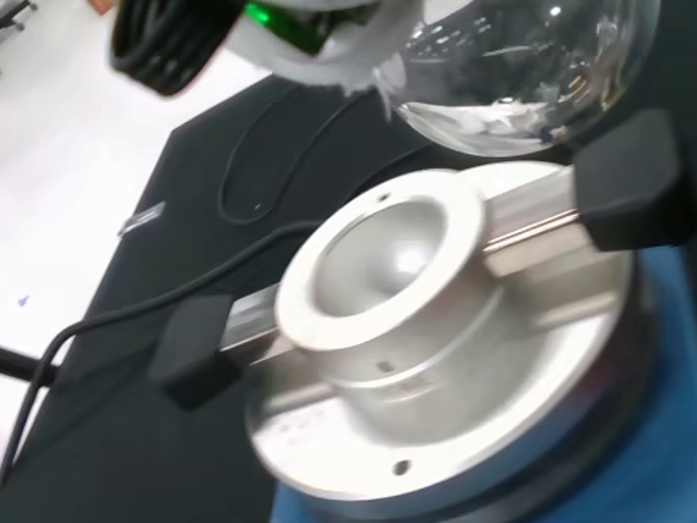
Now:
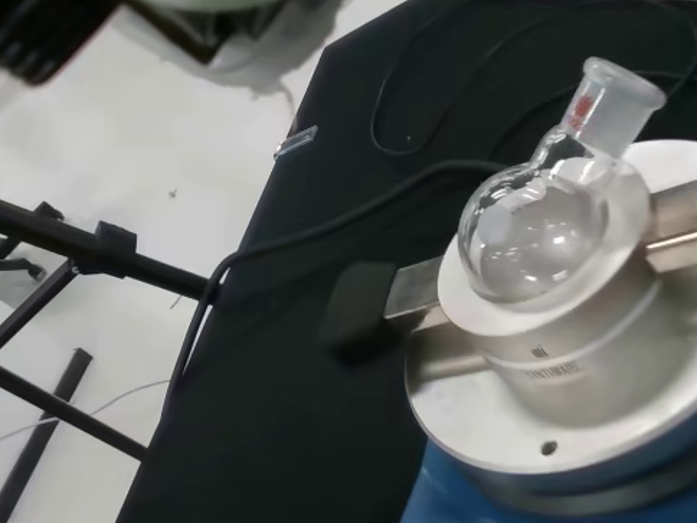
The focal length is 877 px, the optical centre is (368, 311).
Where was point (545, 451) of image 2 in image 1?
[398, 471]
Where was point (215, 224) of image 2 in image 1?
hidden
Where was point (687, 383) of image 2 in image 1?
[537, 384]
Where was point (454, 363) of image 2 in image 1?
[299, 394]
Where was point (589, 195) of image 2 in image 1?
[426, 204]
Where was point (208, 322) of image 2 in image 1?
[44, 405]
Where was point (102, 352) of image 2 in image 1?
out of view
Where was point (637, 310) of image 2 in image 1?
[481, 317]
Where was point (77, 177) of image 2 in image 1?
out of view
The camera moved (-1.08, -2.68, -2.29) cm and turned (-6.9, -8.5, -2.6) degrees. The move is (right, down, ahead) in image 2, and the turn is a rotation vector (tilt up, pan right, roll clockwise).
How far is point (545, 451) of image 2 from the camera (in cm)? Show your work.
Match in image 1: (398, 471)
Lens distortion: small
Without the rotation = (398, 471) rotated by (6.9, 8.5, 2.6) degrees = (524, 369)
Disparity in y = 369 - 451 = -82 px
Pixels from centre = 369 - 311 = 58 px
Depth = (focal length · move down - pixels from centre · move ahead) / disparity = (877 · (-2.68) - 58 · (-2.29)) / (-82) = (-2350.36 - (-132.82)) / (-82) = -2217.54 / (-82) = 27.0 cm
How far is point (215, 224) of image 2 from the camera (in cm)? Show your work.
Match in image 1: hidden, so can't triangulate
Estimated depth ≈ 282.7 cm
